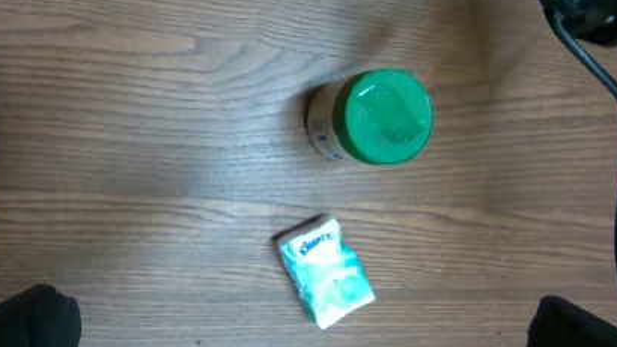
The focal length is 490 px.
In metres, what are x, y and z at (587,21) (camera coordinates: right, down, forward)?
(0.172, -0.094, 0.298)

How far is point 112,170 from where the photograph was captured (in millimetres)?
355

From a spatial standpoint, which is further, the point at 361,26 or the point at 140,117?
the point at 361,26

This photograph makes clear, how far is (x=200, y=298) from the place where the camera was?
38.0cm

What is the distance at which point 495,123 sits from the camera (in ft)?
1.48

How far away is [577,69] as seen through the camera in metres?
0.48

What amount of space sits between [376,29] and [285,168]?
0.469 feet

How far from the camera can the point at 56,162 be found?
344mm

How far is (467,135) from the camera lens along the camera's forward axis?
1.451 ft

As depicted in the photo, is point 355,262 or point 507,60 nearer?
point 355,262

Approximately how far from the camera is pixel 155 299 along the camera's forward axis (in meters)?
0.37

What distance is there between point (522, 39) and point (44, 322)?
0.47 m

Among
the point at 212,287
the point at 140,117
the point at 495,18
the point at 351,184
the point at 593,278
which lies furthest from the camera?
the point at 593,278

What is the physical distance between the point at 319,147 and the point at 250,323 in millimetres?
149

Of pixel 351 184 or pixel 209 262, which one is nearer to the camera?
pixel 209 262

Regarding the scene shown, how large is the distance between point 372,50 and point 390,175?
10.7cm

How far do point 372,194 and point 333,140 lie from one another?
0.10 m

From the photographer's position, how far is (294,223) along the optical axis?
0.40 meters

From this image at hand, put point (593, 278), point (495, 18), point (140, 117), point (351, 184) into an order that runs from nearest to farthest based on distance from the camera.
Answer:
point (140, 117) < point (351, 184) < point (495, 18) < point (593, 278)

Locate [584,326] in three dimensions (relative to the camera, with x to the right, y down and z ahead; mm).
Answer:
(45, 25, 82)

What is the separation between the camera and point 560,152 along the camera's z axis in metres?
0.47

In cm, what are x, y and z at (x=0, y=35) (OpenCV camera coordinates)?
(-21.4, -9.6, 32.8)

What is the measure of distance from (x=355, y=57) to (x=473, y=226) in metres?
0.19
